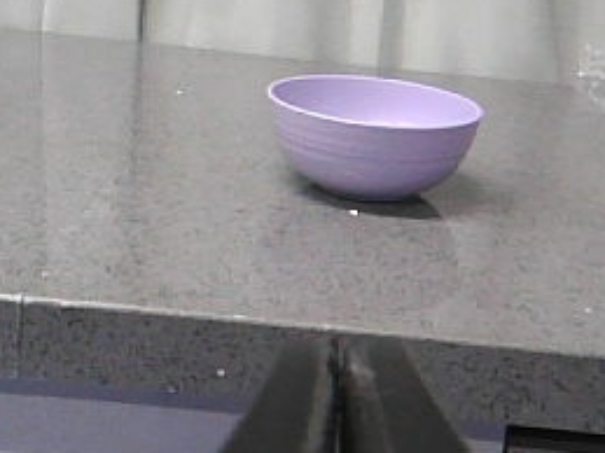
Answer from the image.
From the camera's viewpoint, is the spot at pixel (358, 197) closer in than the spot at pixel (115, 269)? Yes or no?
No
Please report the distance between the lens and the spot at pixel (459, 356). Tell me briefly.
Somewhere near 20.8 in.
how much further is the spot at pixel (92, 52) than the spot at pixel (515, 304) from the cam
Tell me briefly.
Roughly 19.3 in farther from the camera.
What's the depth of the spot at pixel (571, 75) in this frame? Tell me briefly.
It's roughly 45.1 in from the lens.
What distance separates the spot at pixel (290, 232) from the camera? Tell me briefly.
25.2 in.
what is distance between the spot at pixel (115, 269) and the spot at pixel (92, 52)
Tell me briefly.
The distance is about 21.1 in.
